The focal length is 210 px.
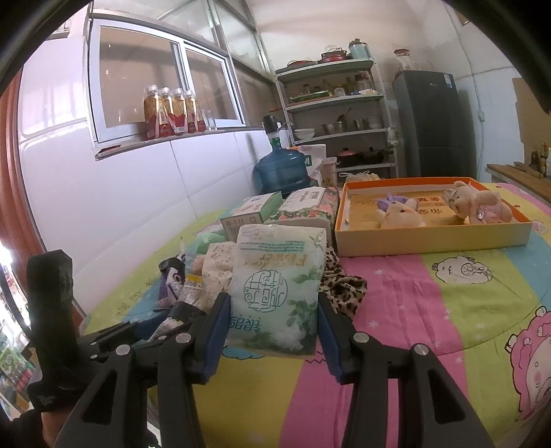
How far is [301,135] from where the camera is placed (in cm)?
188.3

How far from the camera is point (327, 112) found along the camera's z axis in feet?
6.286

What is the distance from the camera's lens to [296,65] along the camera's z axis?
1525 millimetres

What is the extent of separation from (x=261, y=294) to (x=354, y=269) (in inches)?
5.58

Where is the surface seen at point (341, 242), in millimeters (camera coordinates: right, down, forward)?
(79, 3, 235)

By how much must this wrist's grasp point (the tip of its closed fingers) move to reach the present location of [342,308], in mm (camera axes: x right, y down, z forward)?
(54, 17, 26)

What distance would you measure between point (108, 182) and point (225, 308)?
453mm

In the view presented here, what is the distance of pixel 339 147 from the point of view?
6.706 feet

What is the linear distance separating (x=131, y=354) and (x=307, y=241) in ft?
0.348

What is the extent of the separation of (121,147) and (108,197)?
5.21 inches

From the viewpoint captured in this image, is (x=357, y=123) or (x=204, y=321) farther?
(x=357, y=123)

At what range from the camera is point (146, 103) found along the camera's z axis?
17.56 inches

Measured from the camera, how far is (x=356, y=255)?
0.773 ft

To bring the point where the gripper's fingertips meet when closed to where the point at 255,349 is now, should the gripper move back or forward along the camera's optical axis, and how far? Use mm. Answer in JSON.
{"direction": "back", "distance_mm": 25}

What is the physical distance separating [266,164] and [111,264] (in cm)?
90.0

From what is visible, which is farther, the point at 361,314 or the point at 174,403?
the point at 361,314

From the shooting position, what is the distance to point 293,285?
0.364 ft

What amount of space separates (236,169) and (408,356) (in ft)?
3.136

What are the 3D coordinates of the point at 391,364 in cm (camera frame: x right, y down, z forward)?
(4.6, 4.8, 6.2)

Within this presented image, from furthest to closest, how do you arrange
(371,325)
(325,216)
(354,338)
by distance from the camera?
(325,216) > (371,325) > (354,338)

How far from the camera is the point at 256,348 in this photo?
10.4 cm

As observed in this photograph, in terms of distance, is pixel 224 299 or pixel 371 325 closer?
pixel 224 299

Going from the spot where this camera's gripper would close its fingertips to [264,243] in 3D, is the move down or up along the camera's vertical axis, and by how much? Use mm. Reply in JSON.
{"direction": "up", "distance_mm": 35}

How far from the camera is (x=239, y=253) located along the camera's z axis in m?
0.128

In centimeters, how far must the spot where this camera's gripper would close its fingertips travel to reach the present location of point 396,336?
10.2

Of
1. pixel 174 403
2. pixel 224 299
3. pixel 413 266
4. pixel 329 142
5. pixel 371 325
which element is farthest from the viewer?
pixel 329 142

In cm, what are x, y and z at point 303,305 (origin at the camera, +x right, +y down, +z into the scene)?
(1.6, 3.4, 10.7)
